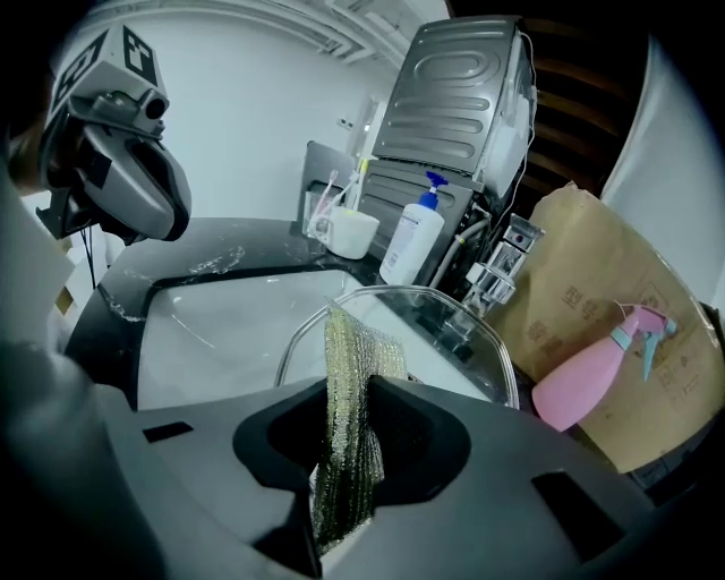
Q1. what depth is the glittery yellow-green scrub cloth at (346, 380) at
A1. 7.3 cm

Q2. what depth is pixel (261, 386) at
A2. 19.4 cm

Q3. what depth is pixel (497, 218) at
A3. 61.7 cm

